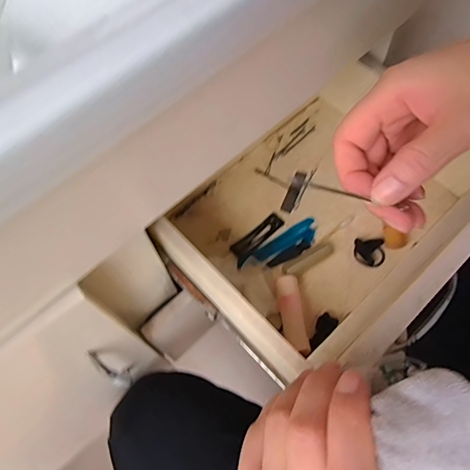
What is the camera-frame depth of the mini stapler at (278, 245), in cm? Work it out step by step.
Edge pixels: (241, 265), (314, 226)
Real size across the view ≈ 8.8 cm
Size in the image = sqrt((314 - 241)^2 + (265 - 226)^2) = 83 px
Focal length ≈ 410 px
Depth = focal length * real size / size in the image = 410 * 8.8 / 83 = 43.5 cm
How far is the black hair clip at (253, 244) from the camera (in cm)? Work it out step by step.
Edge pixels: (237, 267), (283, 220)
Real size across the view ≈ 7.0 cm
Size in the image = sqrt((283 - 237)^2 + (267 - 220)^2) = 66 px
Depth = focal length * real size / size in the image = 410 * 7.0 / 66 = 43.5 cm
